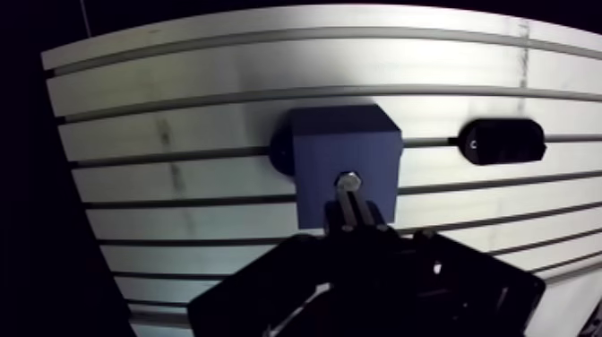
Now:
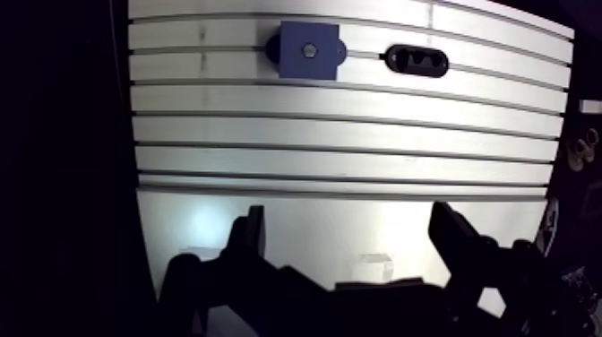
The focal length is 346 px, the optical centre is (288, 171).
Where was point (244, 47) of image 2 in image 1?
[233, 150]
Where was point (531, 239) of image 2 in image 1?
[598, 304]
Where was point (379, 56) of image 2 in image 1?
[449, 140]
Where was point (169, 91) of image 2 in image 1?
[139, 216]
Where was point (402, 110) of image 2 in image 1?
[477, 210]
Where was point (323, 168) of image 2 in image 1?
hidden
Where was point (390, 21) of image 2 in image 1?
[467, 83]
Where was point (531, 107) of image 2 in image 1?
out of view
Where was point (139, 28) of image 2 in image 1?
[75, 129]
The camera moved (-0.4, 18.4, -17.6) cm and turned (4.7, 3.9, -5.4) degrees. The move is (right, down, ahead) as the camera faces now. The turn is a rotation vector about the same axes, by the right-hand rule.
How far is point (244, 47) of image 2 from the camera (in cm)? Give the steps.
Match in image 1: (233, 150)
Lens distortion: too large to triangulate
Depth by eye ≈ 48.5 cm
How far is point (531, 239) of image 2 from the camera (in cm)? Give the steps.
Match in image 1: (598, 304)
Lens distortion: too large to triangulate
Depth by eye ≈ 59.2 cm
